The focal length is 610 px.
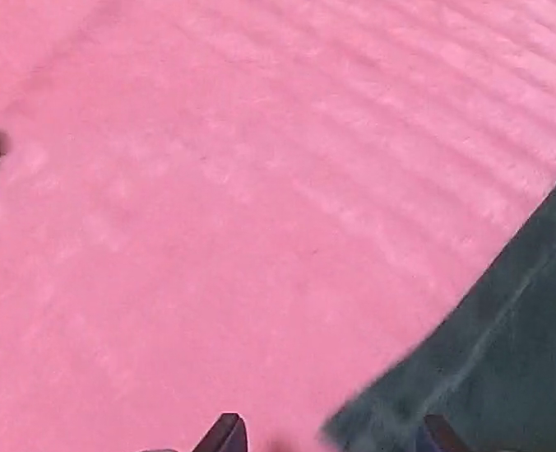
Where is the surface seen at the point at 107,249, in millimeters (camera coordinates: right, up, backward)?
(-63, -7, -219)

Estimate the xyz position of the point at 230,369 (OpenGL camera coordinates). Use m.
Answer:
(-0.015, -0.044, -0.185)

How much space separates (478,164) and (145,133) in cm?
12.9

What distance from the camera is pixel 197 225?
0.214m

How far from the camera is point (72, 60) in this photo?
279 millimetres

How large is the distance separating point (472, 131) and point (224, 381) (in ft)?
0.392

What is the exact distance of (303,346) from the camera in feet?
0.601

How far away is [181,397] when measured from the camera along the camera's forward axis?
184 millimetres

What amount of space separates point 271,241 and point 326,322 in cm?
3.5

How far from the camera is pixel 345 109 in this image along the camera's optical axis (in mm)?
223

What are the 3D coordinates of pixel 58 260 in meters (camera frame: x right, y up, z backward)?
(-0.084, -0.011, -0.223)

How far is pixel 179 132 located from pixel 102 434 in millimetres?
117

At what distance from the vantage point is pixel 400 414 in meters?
0.165

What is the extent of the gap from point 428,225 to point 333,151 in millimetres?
45

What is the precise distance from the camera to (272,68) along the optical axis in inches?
9.53

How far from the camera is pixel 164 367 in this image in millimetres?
191

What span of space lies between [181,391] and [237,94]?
118 mm

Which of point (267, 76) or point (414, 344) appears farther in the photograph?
point (267, 76)

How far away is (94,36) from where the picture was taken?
28.3 centimetres

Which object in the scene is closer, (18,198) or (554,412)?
(554,412)
